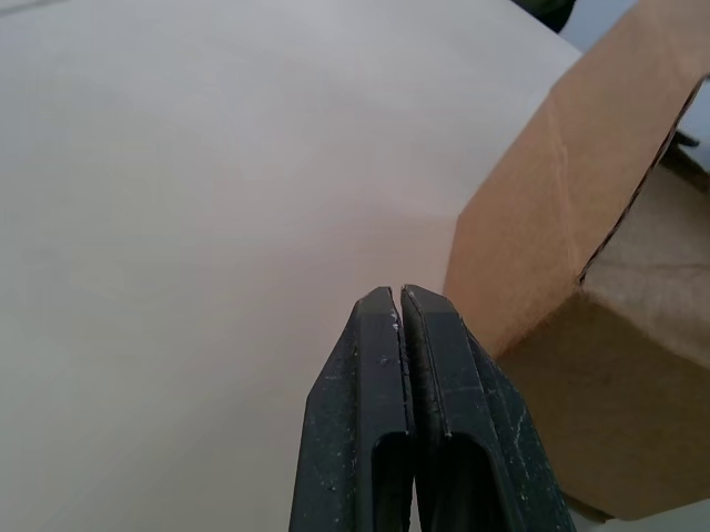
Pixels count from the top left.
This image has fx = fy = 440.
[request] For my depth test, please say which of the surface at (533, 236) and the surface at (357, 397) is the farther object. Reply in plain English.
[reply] For the surface at (533, 236) versus the surface at (357, 397), the deeper object is the surface at (533, 236).
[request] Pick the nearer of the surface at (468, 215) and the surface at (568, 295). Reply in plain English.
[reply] Comparing how far the surface at (468, 215) and the surface at (568, 295) are from the camera, the nearer is the surface at (568, 295).
